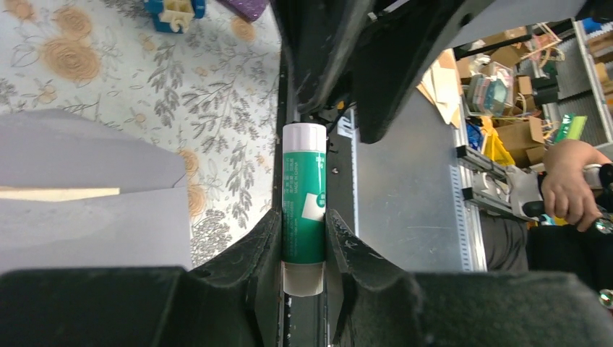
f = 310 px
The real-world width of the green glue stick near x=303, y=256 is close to 18 millimeters.
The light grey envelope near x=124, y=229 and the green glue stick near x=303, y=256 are 235 millimeters apart.
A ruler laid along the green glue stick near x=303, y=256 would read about 74 millimeters.
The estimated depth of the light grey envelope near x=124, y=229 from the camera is 291 millimeters.
